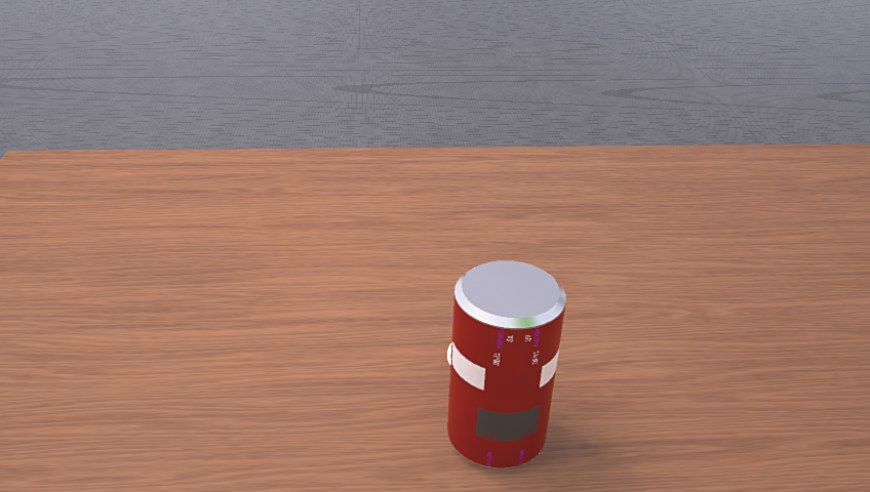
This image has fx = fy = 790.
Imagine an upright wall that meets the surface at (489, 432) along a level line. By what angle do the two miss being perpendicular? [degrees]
90°.
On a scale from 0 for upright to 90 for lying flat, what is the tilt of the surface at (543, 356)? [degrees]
0°.
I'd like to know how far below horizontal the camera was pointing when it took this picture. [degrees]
33°.
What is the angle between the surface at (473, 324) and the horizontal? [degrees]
89°.
